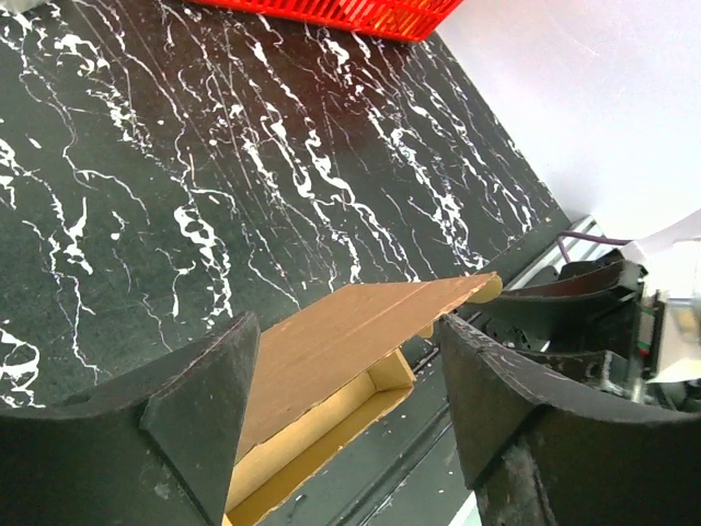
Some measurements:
[request] what's the side-to-side gap from the fingers to the cardboard at column 332, row 369
Use centimetres. Return JSON. Positive means right.
[reply] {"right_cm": -0.8}
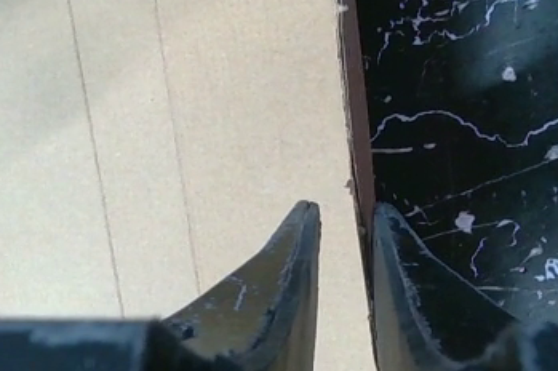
[request] what's the side-to-side gap from the fingers to the cardboard at column 119, row 99
Use centimetres. Return JSON. Positive means right.
[reply] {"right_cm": -9.3}
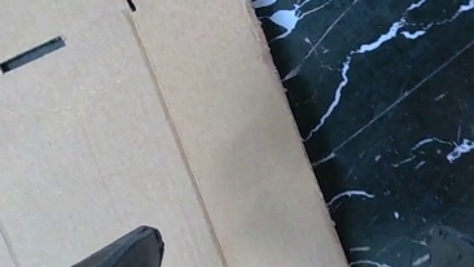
[request] what's the side-to-side gap from the fingers to the cardboard at column 152, row 119
Use centimetres. Return JSON. Positive means right.
[reply] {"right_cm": -5.6}
